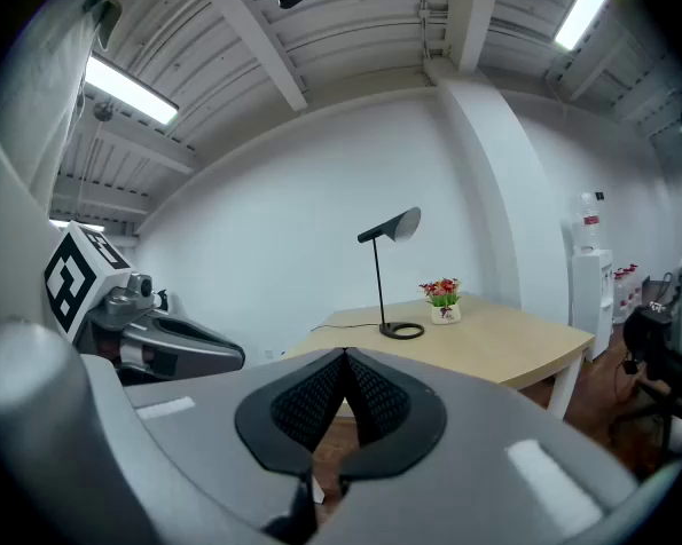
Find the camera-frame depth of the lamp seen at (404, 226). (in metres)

~0.570m

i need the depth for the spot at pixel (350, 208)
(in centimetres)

~130.0cm

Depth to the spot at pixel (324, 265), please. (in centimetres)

~136.4cm

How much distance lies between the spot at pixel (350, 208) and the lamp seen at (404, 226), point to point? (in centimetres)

~81.7cm

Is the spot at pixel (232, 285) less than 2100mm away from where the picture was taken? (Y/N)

Y

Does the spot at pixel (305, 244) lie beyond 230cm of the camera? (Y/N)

N

